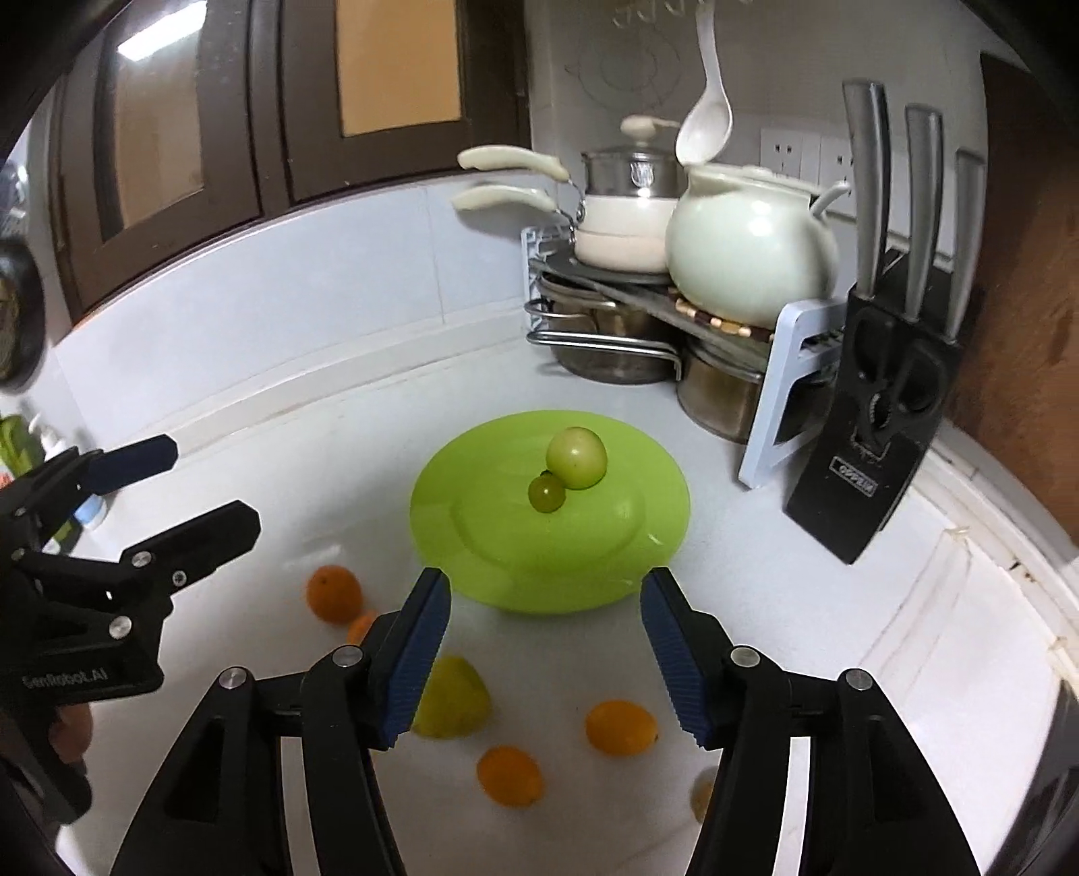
Would a camera move just long enough to touch the green tomato at pixel (574, 451) be too short to touch the large yellow-green fruit at pixel (455, 703)?
Answer: no
A shout from the camera bounces off each object. Which of the large yellow-green fruit at pixel (455, 703) or the green tomato at pixel (574, 451) sends its echo back slower?
Answer: the green tomato
Which would less easily pass through a narrow gap, the green plate at pixel (507, 554) or the green tomato at pixel (574, 451)?
Answer: the green plate
With only a small cloth at hand, which would be harder to cover completely, the green plate at pixel (507, 554) or the green tomato at pixel (574, 451)?
Answer: the green plate
